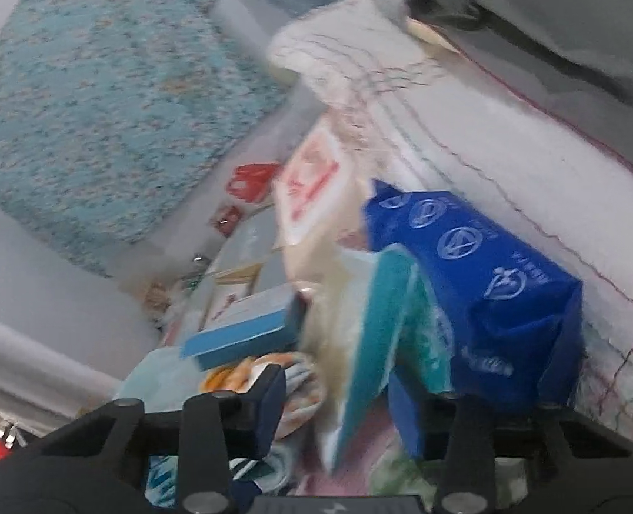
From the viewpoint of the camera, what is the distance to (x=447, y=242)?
0.549 feet

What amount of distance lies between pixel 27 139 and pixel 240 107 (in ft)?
3.171

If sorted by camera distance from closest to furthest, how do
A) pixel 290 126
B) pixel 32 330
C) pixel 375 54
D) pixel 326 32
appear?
1. pixel 375 54
2. pixel 326 32
3. pixel 32 330
4. pixel 290 126

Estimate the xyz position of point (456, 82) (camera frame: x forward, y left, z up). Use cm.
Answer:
(26.2, -9.1, 11.5)

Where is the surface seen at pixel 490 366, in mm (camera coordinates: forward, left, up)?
(136, -58, -37)

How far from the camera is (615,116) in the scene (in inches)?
6.44

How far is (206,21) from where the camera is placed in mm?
1507

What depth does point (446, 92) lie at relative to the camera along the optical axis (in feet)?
0.859

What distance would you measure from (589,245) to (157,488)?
268mm

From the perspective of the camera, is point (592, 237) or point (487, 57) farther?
point (487, 57)

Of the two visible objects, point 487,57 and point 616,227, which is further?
point 487,57

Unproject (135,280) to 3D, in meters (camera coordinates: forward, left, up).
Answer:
(2.027, 0.887, -0.108)

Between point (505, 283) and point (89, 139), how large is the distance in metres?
1.895

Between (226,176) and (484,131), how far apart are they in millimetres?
1737

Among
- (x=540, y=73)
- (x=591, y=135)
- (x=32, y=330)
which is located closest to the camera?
(x=591, y=135)

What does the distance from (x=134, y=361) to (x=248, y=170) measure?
3.086 feet

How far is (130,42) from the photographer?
1.483m

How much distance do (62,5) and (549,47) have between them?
6.014 ft

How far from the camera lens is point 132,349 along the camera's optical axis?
69.97 inches

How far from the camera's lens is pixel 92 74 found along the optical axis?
1515mm

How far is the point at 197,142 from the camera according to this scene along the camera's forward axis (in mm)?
1759

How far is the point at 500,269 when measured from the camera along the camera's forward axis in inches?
5.56

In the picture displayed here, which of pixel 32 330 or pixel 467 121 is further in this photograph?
pixel 32 330
